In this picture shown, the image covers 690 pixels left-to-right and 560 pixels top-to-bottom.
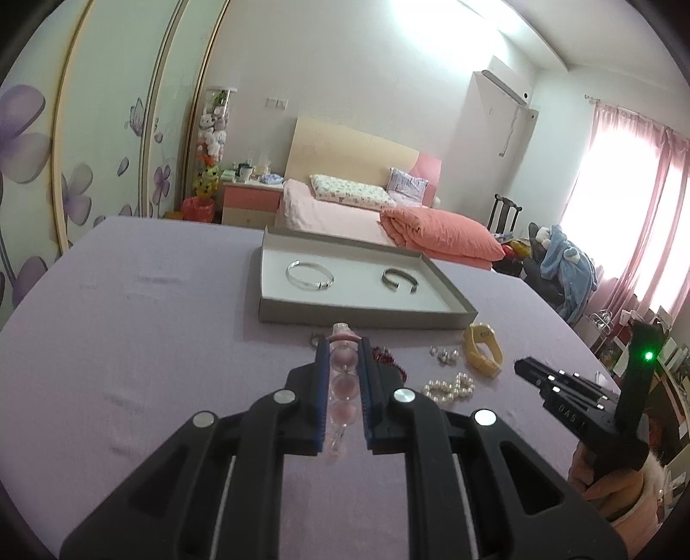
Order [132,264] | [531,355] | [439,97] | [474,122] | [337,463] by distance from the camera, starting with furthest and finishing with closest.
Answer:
[474,122] > [439,97] > [531,355] > [132,264] > [337,463]

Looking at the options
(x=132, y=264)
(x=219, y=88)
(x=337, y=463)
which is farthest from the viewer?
(x=219, y=88)

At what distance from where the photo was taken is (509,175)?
2.682 meters

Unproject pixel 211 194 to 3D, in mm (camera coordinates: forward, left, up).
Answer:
(1829, 1048, 689)

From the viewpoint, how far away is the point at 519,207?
2381 millimetres

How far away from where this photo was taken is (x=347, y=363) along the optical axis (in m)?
0.117

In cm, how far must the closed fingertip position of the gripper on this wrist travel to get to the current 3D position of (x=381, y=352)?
18.5

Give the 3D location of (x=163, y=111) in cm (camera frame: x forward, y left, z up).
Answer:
(103.8, 106.1, 99.5)

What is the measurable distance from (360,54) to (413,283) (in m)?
2.292

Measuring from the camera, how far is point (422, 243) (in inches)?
52.89

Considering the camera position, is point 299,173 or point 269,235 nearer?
point 269,235

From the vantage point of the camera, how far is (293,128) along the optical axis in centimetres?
192.6

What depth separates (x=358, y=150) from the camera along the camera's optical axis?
2.115 m

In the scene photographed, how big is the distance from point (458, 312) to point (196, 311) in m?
0.352

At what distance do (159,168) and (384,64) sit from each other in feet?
6.589

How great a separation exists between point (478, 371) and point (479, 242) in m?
1.331

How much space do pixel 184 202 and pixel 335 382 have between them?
2.040 m

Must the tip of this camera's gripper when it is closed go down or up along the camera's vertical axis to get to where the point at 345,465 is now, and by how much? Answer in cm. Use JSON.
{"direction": "down", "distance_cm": 11.5}

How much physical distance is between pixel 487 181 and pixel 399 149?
4.266 ft

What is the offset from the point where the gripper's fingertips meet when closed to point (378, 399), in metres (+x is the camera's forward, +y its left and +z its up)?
(-0.057, -0.011, -0.001)

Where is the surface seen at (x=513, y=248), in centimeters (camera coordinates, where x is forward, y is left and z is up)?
(217.8, -163.7, 31.9)

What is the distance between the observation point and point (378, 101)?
1958 millimetres

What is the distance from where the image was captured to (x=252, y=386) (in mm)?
219

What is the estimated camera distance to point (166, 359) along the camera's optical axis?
0.677ft

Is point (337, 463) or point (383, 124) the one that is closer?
point (337, 463)

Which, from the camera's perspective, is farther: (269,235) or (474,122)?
(474,122)

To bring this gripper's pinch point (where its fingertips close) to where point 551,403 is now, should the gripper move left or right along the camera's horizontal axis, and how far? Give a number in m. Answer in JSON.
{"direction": "right", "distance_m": 0.162}
